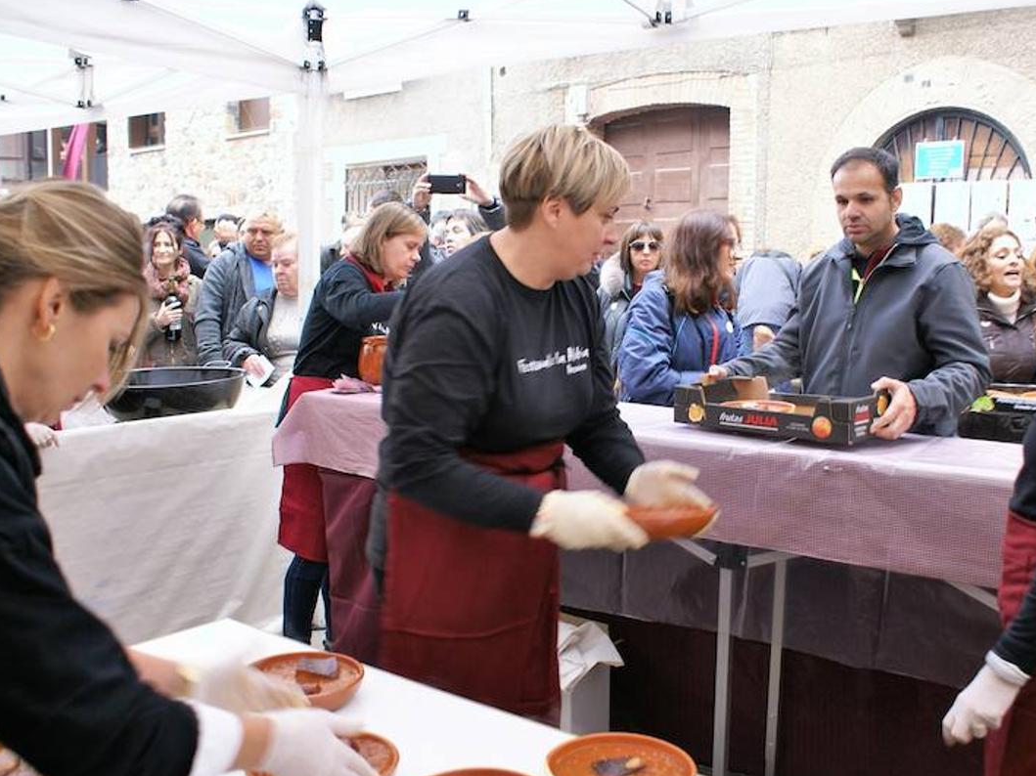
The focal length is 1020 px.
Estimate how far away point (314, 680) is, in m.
1.621
